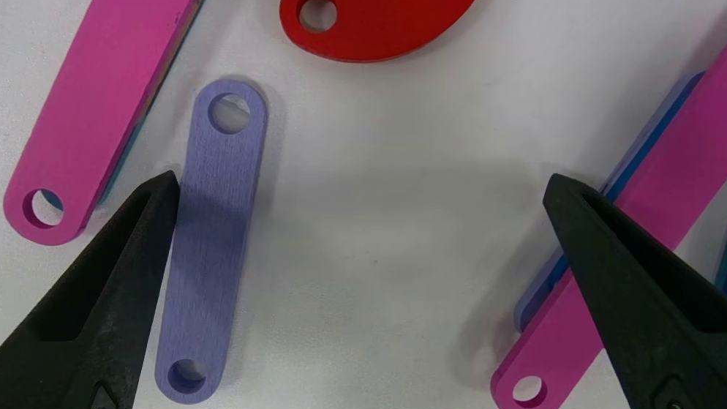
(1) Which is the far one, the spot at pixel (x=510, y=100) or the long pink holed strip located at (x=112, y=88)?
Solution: The spot at pixel (x=510, y=100)
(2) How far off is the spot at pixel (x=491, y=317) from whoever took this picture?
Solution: 140 millimetres
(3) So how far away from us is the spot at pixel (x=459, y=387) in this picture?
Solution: 142 millimetres
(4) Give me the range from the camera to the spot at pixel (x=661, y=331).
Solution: 81 millimetres
